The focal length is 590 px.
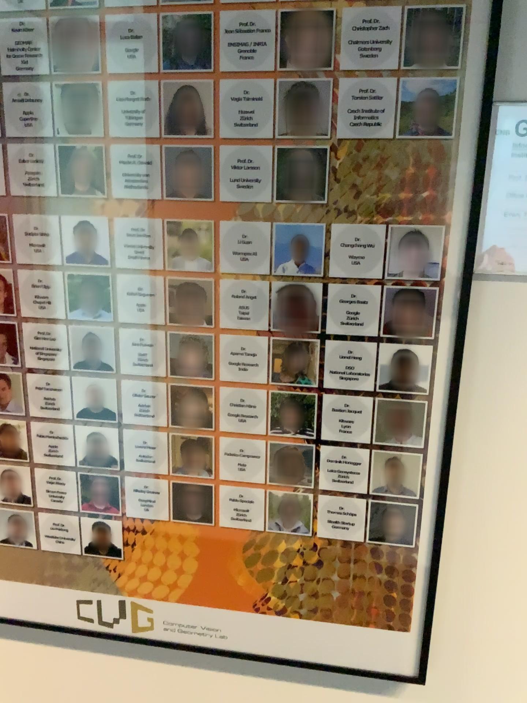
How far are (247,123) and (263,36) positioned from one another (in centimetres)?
11

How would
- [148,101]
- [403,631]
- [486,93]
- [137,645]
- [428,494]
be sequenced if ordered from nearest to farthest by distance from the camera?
[486,93] < [148,101] < [428,494] < [403,631] < [137,645]

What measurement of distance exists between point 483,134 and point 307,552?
25.3 inches

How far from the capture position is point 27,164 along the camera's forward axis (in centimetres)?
83

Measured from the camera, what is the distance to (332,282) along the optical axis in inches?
31.5

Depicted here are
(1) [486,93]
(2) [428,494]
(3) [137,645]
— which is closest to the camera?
(1) [486,93]

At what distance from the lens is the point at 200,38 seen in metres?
0.75

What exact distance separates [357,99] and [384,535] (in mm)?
614

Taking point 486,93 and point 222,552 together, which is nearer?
point 486,93

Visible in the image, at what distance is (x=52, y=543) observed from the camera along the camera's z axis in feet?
3.23

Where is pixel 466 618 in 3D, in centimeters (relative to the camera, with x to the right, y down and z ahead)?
(32, 43, 92)

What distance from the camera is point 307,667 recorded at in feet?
3.23

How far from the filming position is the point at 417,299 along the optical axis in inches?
31.0

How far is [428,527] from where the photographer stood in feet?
2.86

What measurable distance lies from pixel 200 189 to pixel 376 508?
0.52 m

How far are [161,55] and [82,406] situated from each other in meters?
0.52

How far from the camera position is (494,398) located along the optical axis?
826 millimetres

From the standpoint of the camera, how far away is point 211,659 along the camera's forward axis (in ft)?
3.33

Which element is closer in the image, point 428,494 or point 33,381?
point 428,494

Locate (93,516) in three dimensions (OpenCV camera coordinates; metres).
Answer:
(-0.27, 0.28, 0.95)

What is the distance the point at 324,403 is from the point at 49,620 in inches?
25.0

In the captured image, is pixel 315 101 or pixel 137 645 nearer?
pixel 315 101

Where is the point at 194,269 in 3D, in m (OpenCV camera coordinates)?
(-0.09, -0.10, 0.83)
